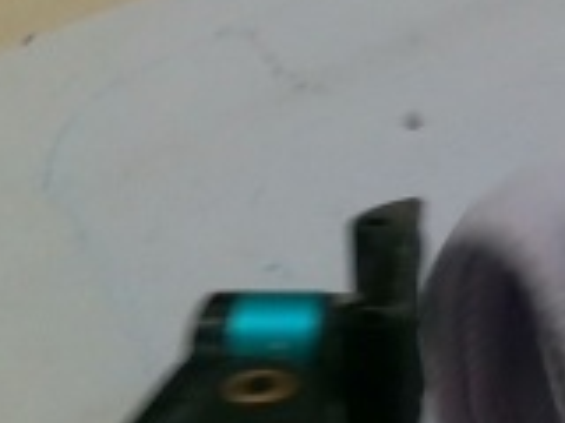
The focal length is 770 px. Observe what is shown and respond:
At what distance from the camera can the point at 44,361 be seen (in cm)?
18.9

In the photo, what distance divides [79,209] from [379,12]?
109 mm

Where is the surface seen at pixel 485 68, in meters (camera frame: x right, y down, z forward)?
(0.061, -0.043, 0.225)

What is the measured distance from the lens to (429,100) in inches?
8.68

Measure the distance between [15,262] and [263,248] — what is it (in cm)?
6.1

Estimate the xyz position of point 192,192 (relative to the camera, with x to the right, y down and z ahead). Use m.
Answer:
(-0.023, -0.005, 0.212)

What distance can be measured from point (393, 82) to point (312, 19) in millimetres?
38

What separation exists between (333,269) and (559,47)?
0.338 ft

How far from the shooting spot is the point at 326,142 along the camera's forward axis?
0.709 feet

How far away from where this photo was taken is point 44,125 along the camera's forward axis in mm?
234

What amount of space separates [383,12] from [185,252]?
0.10 m

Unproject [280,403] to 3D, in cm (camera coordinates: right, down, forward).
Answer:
(0.0, 1.7, 6.8)

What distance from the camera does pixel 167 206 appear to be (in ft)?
0.69

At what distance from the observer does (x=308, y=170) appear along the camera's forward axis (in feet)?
0.69

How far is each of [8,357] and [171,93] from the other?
0.09 m

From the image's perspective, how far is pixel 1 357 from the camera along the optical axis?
0.19 meters

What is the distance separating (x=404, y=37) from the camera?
0.777ft

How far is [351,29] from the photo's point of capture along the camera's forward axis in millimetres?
242
